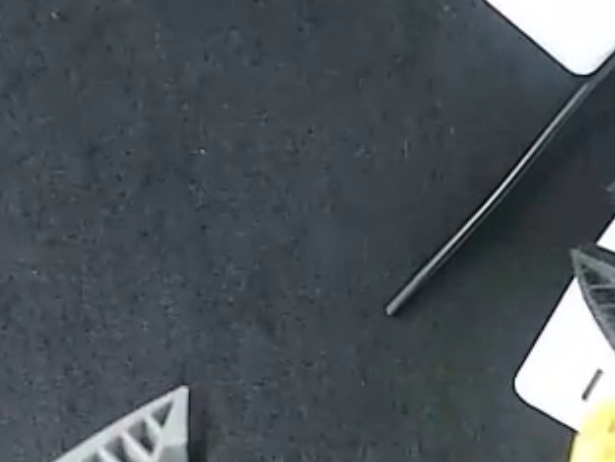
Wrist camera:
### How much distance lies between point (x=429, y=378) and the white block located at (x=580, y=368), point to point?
3.2 centimetres

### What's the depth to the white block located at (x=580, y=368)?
17.9 centimetres

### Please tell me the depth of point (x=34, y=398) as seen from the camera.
20.5 centimetres

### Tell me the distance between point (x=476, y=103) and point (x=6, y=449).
13.3 centimetres

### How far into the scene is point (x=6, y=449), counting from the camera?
20.5 centimetres

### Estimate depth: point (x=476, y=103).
19.7 centimetres

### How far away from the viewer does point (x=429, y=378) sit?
19.6 centimetres

